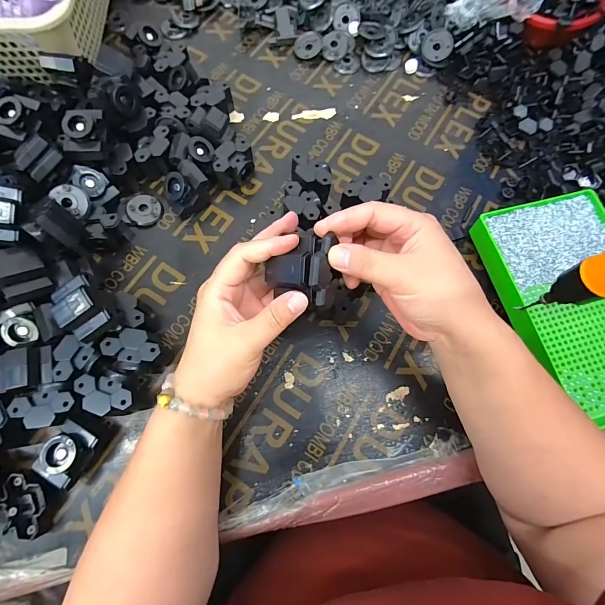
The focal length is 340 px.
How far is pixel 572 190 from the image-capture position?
0.419 m

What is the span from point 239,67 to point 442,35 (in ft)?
1.001

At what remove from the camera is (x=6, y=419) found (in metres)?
0.311

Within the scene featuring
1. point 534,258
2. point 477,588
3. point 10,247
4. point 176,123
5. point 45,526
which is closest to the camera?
point 477,588

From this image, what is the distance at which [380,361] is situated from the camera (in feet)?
1.225

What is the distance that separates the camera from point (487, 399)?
25.6cm

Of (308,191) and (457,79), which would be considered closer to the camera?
(308,191)

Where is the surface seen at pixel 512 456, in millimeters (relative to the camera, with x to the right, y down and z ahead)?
(168, 123, 269)

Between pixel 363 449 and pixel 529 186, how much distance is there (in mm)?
391

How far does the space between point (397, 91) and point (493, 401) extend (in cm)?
46.0

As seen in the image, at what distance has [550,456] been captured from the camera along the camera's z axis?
256 millimetres

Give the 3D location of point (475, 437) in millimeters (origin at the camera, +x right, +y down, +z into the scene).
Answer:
(152, 119, 296)

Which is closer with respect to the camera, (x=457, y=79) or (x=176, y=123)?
(x=176, y=123)

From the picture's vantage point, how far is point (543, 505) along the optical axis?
271mm

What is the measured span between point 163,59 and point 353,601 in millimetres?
623

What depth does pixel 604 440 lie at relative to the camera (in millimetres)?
276

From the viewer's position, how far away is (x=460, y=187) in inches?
17.58

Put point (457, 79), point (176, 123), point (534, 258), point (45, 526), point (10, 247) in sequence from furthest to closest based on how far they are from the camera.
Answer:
1. point (457, 79)
2. point (176, 123)
3. point (534, 258)
4. point (10, 247)
5. point (45, 526)

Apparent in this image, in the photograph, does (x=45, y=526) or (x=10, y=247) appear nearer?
(x=45, y=526)

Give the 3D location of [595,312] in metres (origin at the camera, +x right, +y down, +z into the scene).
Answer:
(0.335, 0.011, 0.385)

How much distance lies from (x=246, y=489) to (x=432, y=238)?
0.289 metres

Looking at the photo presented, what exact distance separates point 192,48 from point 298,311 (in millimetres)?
490

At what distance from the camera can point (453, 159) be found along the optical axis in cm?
45.9
